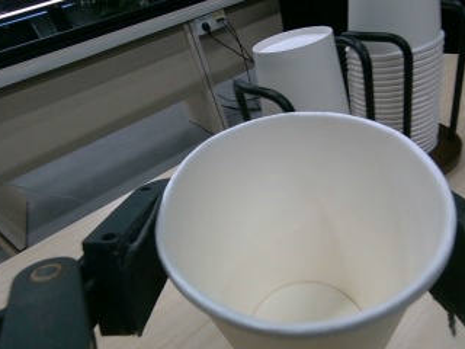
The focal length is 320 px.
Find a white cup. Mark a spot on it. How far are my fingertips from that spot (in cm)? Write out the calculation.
Where the fingertips would meet: pixel (291, 195), depth ≈ 11.4 cm
White cup: pixel (308, 221), depth ≈ 12.0 cm
Ahead = object depth − fingertip depth = 12.0 − 11.4 = 0.6 cm
Right of the fingertips ≈ 0.7 cm
Down from the fingertips ≈ 1.0 cm
Distance = √(ahead² + right² + down²) = √(0.6² + 0.7² + 1.0²) = 1.4 cm
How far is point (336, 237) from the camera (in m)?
0.119
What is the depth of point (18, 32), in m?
1.478
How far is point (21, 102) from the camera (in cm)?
122.3
